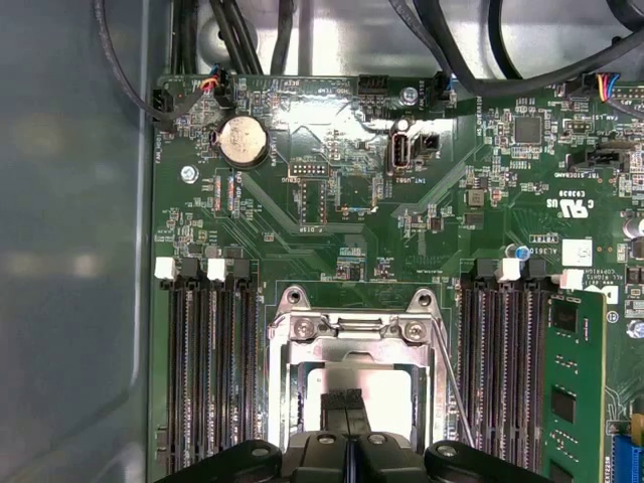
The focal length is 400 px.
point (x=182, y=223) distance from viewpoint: 17.3 centimeters
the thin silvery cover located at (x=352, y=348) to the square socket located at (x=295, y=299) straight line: 3.2 centimeters
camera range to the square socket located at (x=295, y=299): 17.3 centimeters
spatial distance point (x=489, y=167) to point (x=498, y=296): 5.5 centimeters
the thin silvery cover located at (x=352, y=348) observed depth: 16.5 centimeters
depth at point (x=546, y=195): 17.2 centimeters
